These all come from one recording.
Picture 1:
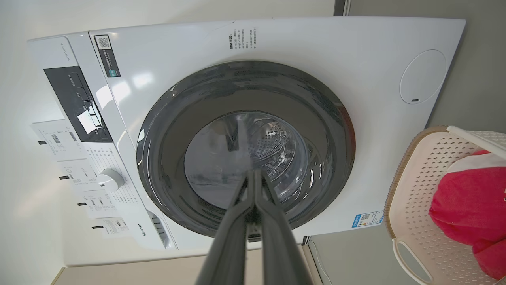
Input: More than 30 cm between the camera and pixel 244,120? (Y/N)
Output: Y.
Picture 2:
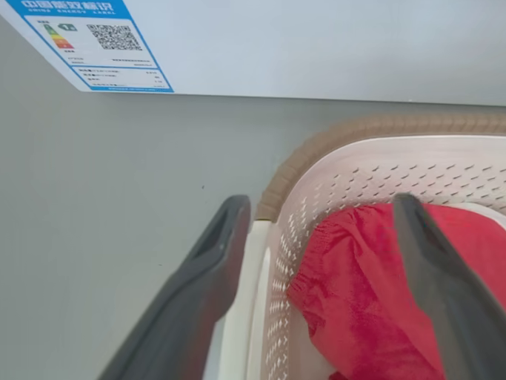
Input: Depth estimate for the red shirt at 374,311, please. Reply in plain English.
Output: Along the camera's viewing axis, the red shirt at 374,311 is 21.3 cm out.
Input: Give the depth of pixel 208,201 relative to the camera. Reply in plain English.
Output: From where the picture was taken, pixel 208,201 is about 29.3 cm away.
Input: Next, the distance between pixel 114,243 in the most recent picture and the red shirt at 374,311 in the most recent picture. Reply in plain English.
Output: distance from pixel 114,243 in the most recent picture to the red shirt at 374,311 in the most recent picture is roughly 19.4 cm
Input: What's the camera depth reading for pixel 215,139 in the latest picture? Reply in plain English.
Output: Relative to the camera, pixel 215,139 in the latest picture sits at a depth of 30.4 cm.
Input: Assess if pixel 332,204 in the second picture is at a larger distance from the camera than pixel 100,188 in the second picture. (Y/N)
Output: N.
